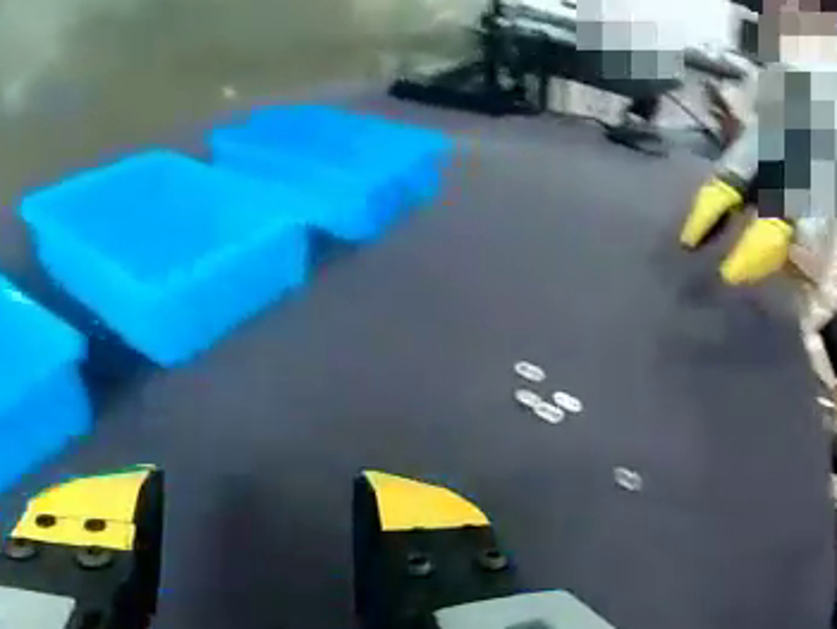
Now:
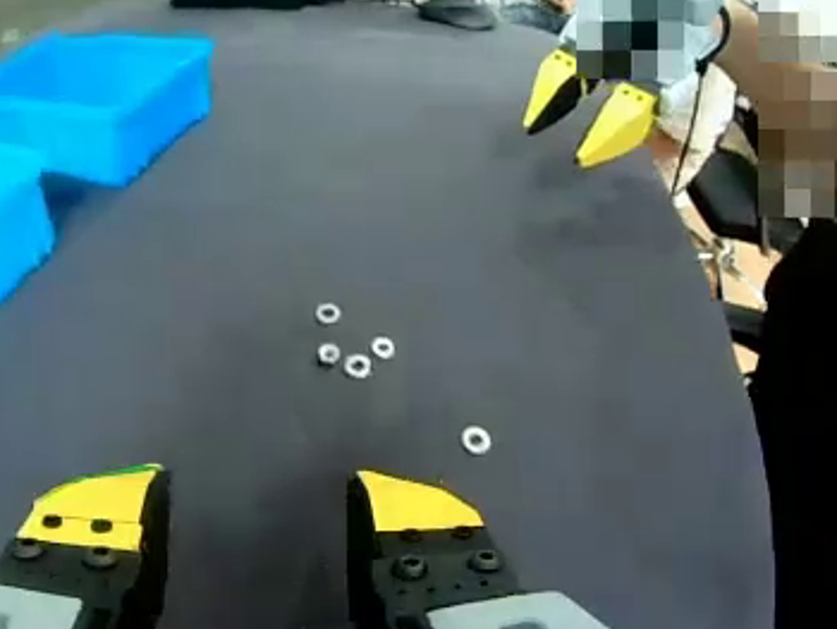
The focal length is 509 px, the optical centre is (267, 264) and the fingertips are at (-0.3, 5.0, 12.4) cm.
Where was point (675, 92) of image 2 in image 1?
[811, 225]
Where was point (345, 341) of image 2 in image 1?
[538, 391]
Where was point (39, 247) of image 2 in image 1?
[288, 281]
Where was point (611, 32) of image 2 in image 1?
[764, 169]
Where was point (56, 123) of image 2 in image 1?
[310, 179]
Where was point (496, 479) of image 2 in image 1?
[622, 529]
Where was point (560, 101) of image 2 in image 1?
[717, 225]
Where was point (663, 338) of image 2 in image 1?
[773, 447]
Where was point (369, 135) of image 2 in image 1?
[562, 238]
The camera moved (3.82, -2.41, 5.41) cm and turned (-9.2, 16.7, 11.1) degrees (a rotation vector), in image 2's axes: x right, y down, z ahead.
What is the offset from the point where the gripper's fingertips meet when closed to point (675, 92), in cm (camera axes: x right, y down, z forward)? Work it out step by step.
In image 1: (811, 225)
Lens distortion: too large to triangulate
Estimated depth ~ 19.2 cm
Right of the camera ~ 21.5 cm
Down from the camera ~ -9.1 cm
From the fingertips = (right, down, depth) - fingertips = (21.5, -9.1, 19.2) - (-0.3, 5.0, 12.4) = (21.8, -14.1, 6.8) cm
Between the fingers? no
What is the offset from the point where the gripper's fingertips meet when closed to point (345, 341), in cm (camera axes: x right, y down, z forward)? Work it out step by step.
In image 1: (538, 391)
Lens distortion: too large to triangulate
Estimated depth ~ 19.8 cm
Right of the camera = (x - centre x) * depth / focal length = (345 - 267) * 19.8 / 509 = 3.0 cm
Down from the camera = (y - centre y) * depth / focal length = (341 - 264) * 19.8 / 509 = 3.0 cm
From the fingertips = (right, down, depth) - fingertips = (3.0, 3.0, 19.8) - (-0.3, 5.0, 12.4) = (3.3, -2.0, 7.4) cm
Between the fingers? no
